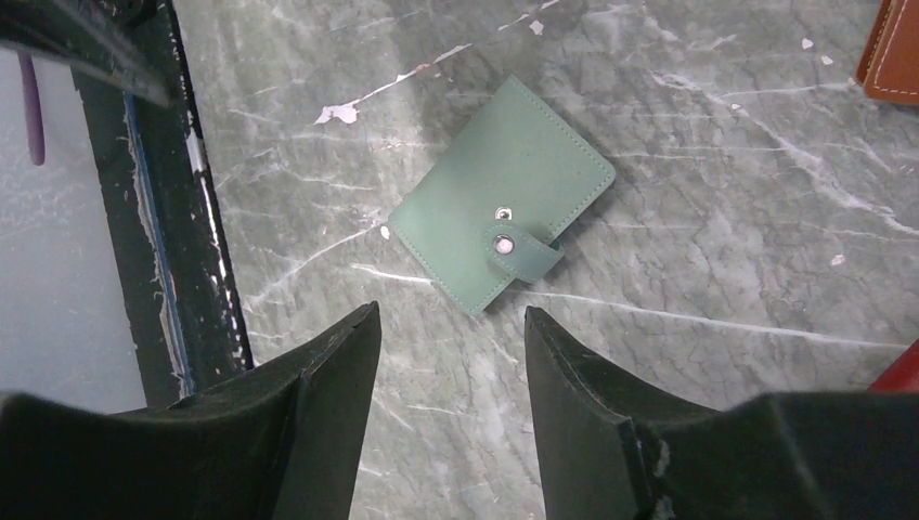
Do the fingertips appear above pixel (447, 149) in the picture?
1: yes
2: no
2
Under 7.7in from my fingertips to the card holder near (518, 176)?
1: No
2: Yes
2
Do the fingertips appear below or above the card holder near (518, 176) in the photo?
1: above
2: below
2
